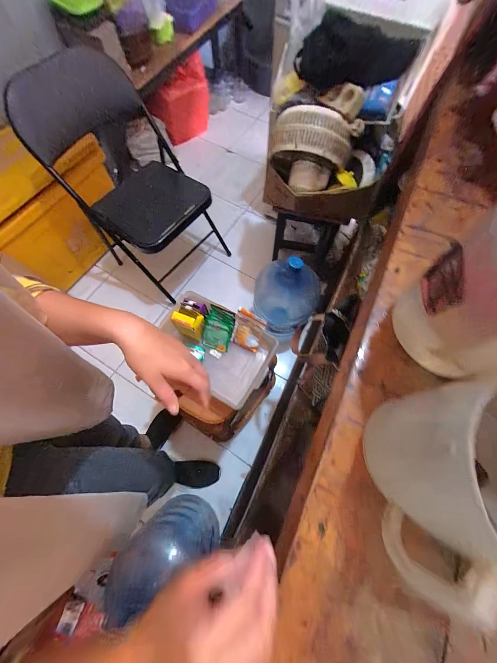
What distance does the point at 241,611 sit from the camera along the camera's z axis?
0.594 feet

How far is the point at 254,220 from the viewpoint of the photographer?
155.4 centimetres

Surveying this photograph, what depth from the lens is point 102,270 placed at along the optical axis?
1.365 m

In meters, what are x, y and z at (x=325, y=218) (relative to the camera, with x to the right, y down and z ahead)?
(0.279, -0.409, 0.891)

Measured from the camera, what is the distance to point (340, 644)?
8.30 inches

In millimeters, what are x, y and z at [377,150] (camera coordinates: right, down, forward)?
(388, -544, 738)

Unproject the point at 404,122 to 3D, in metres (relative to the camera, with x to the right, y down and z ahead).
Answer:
(0.423, -0.566, 0.665)

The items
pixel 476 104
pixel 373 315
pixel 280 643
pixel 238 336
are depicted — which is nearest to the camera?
pixel 280 643

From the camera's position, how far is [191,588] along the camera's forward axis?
20.4cm

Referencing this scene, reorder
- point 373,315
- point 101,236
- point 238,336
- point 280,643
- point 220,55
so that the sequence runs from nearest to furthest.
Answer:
point 280,643 → point 373,315 → point 238,336 → point 101,236 → point 220,55

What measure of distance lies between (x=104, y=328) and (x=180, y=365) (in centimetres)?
9.6

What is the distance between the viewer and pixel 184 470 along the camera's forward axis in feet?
3.337

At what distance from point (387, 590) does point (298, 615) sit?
0.083 meters

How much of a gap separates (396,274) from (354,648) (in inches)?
15.07

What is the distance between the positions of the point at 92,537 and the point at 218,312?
0.446 m

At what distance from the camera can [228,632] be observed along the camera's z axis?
0.177 m

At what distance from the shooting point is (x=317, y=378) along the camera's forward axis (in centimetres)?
64.3

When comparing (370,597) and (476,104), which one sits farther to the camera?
(476,104)

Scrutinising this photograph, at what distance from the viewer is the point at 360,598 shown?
222 millimetres

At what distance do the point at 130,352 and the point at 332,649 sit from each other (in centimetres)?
33.2

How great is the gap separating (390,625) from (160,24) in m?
2.001

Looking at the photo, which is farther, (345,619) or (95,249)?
(95,249)

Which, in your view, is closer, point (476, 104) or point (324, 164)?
point (476, 104)
